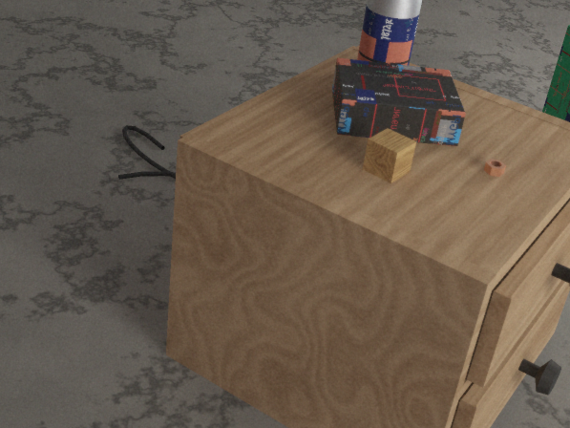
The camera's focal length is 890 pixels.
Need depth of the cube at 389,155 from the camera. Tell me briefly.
Somewhere near 60.0 cm.
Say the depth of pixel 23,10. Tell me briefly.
About 128.4 cm from the camera.
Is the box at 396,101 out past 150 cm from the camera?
no
